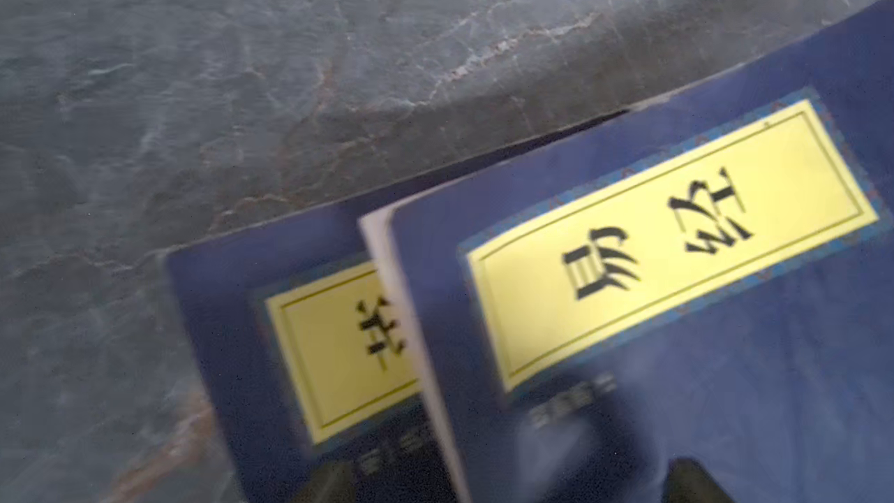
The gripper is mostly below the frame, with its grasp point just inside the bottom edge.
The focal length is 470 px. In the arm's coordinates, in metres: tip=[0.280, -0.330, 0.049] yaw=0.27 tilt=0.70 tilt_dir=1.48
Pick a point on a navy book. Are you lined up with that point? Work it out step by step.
Navy book: at (822, 280)
Spot straight below the gripper: (456, 447)
Error right in the picture ≈ 0.081 m
Error up in the picture ≈ 0.041 m
Picture right, in the arm's axes = (cos(yaw), sin(yaw)) = (cos(0.27), sin(0.27)) = (0.964, 0.267)
Picture up, in the arm's axes = (-sin(yaw), cos(yaw)) = (-0.267, 0.964)
Move = error right × picture right + error up × picture up = 0.081 × (0.964, 0.267) + 0.041 × (-0.267, 0.964) = (0.067, 0.061) m
Target = tip + move = (0.280, -0.330) + (0.067, 0.061) = (0.347, -0.269) m
Distance to move = √(0.067² + 0.061²) = 0.091 m
Lined up (within 0.02 m)? 0.091 ≥ 0.02, so no
